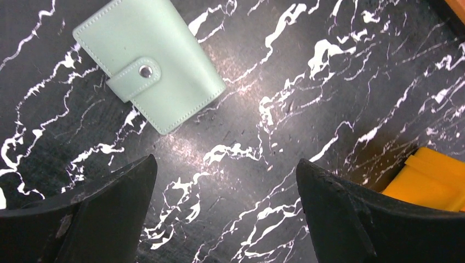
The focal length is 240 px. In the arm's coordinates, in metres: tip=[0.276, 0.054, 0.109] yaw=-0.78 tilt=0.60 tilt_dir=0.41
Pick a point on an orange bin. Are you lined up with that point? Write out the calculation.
Orange bin: at (428, 183)
Where the gripper would land, going straight down: (202, 122)
Offset right in the image ≈ 0.269 m
Offset up in the image ≈ -0.084 m
Image right, in the arm's axes = (cos(yaw), sin(yaw)) = (cos(-0.78), sin(-0.78)) = (0.711, -0.703)
Image up, in the arm's axes = (-sin(yaw), cos(yaw)) = (0.703, 0.711)
Move = offset right × image right + offset up × image up = 0.269 × (0.711, -0.703) + (-0.084) × (0.703, 0.711) = (0.132, -0.249) m
Goal = tip + move = (0.276, 0.054) + (0.132, -0.249) = (0.408, -0.195) m
Distance to move = √(0.132² + (-0.249)²) = 0.282 m
Lined up (within 0.02 m)? 0.282 ≥ 0.02, so no
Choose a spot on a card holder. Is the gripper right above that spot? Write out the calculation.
Card holder: at (134, 36)
Where the gripper would land, going straight down: (202, 122)
Offset right in the image ≈ -0.053 m
Offset up in the image ≈ 0.077 m
Image right, in the arm's axes = (cos(yaw), sin(yaw)) = (cos(-0.78), sin(-0.78)) = (0.711, -0.703)
Image up, in the arm's axes = (-sin(yaw), cos(yaw)) = (0.703, 0.711)
Move = offset right × image right + offset up × image up = -0.053 × (0.711, -0.703) + 0.077 × (0.703, 0.711) = (0.016, 0.092) m
Goal = tip + move = (0.276, 0.054) + (0.016, 0.092) = (0.292, 0.146) m
Distance to move = √(0.016² + 0.092²) = 0.093 m
Lined up (within 0.02 m)? 0.093 ≥ 0.02, so no
